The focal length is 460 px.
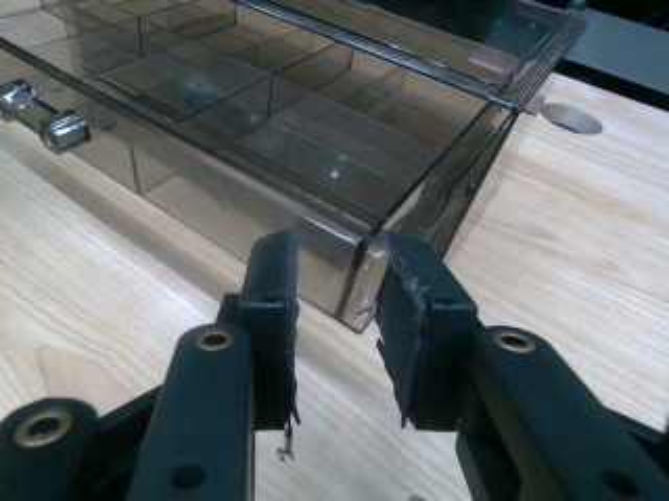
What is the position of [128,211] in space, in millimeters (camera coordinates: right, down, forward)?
(-107, -20, 227)

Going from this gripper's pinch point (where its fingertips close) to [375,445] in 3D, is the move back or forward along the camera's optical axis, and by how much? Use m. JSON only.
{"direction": "forward", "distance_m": 0.057}

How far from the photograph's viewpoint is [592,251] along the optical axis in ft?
0.891

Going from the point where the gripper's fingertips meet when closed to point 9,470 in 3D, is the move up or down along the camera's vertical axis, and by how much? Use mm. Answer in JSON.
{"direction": "down", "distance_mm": 18}

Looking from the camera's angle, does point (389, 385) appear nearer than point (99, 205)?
Yes

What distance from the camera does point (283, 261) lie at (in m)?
0.086

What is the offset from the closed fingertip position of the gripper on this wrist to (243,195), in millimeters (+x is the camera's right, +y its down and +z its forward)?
(-22, -21, 5)

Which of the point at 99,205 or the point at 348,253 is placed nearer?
the point at 348,253

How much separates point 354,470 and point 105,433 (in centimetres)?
12.3

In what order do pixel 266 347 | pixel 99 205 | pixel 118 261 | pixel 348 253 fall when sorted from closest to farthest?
pixel 266 347 < pixel 348 253 < pixel 118 261 < pixel 99 205

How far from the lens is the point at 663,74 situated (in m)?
1.497

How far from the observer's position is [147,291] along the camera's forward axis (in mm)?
196

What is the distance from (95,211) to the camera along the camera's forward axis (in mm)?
223

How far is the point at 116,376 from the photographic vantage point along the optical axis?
6.57 inches

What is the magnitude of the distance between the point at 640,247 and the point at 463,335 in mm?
259

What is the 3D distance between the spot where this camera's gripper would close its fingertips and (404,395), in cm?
3.8

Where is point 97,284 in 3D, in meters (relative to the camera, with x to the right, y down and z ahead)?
(-0.106, 0.015, 0.193)

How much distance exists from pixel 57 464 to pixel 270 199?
0.075 metres

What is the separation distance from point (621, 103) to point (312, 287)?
43.3cm

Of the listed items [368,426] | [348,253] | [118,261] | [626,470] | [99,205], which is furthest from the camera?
[99,205]

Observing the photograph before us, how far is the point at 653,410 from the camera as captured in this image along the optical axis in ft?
0.671

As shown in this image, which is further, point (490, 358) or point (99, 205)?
point (99, 205)

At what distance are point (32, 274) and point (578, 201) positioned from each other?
314 millimetres

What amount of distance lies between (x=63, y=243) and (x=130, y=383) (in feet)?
0.277

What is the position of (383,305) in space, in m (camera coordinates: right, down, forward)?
(0.010, 0.012, 0.096)

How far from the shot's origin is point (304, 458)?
0.161 metres

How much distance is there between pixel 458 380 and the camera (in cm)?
7.9
